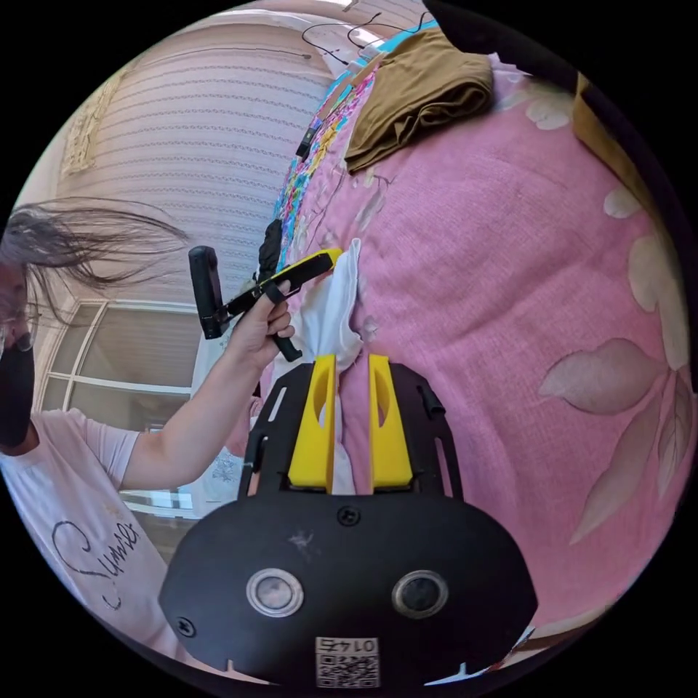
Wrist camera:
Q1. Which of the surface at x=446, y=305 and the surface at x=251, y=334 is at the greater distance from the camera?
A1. surface at x=251, y=334

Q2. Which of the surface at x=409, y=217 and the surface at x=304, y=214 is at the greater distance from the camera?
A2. surface at x=304, y=214

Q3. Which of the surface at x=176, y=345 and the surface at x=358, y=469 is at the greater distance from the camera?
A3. surface at x=176, y=345

